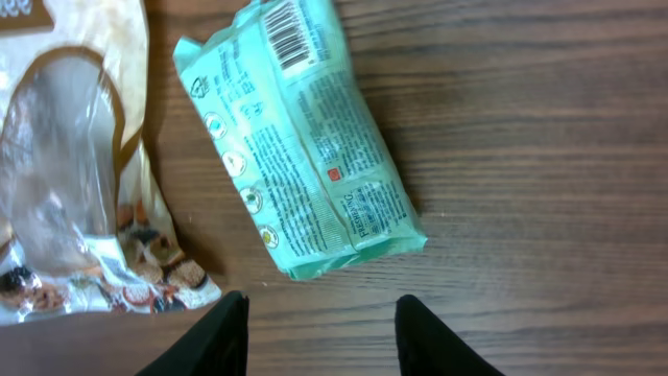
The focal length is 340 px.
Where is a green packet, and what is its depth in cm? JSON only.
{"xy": [267, 77], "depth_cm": 13.8}
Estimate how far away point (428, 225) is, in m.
0.17
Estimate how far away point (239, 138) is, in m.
0.15
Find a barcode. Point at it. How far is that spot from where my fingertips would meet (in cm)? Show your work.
Where the fingertips would meet: at (329, 310), depth ≈ 9.5 cm
Barcode: at (284, 26), depth ≈ 13.2 cm
Ahead = object depth − fingertip depth = 13.2 − 9.5 = 3.7 cm
Right of the fingertips ≈ -1.8 cm
Down from the fingertips ≈ -9.7 cm
Straight-line distance = √(ahead² + right² + down²) = √(3.7² + (-1.8)² + (-9.7)²) = 10.5 cm
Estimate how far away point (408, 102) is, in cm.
15.2
